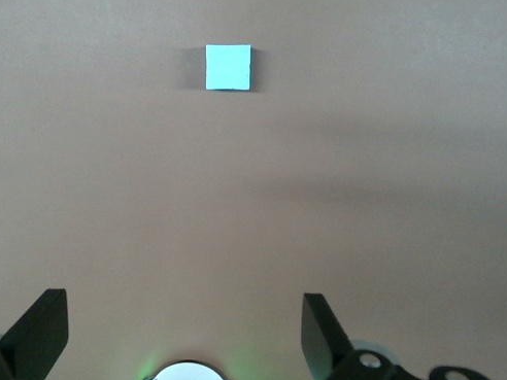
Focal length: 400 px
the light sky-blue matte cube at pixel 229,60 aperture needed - 6 centimeters.
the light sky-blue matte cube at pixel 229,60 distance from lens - 53 centimeters.
